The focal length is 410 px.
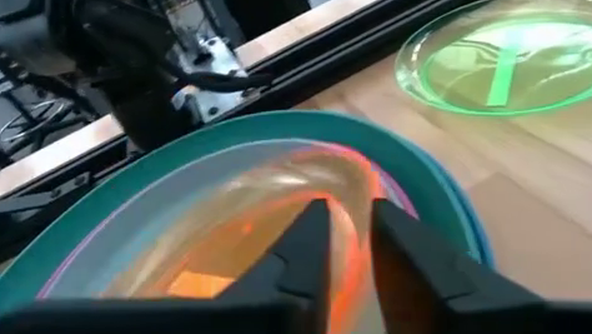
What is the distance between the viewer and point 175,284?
0.711ft

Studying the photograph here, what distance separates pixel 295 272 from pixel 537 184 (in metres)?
0.166

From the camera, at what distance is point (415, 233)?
3.24 inches

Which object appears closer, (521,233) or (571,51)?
(521,233)

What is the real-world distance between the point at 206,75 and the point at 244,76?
0.034 meters

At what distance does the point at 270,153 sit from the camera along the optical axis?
9.48 inches

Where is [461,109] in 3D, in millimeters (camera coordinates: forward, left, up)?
(245, -101, 35)

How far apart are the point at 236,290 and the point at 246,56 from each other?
0.367m

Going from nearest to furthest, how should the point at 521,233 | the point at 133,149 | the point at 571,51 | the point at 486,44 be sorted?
the point at 521,233
the point at 571,51
the point at 486,44
the point at 133,149

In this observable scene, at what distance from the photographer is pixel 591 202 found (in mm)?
171

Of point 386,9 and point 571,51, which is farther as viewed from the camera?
point 386,9

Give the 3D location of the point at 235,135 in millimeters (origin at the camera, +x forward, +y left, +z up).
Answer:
(268, 40, 21)

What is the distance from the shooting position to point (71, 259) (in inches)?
9.05

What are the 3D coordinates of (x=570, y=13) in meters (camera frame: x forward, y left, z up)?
(0.274, -0.193, 0.108)

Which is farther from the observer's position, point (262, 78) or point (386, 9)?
point (386, 9)

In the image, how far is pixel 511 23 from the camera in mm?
293

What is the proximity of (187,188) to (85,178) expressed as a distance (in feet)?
0.375

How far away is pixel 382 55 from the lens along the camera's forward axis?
0.330 m

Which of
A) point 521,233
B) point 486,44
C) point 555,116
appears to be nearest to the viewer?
point 521,233

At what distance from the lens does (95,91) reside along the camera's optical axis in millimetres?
282

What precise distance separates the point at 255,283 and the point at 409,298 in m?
0.031

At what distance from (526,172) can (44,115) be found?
2.386 meters

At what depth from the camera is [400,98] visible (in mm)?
282
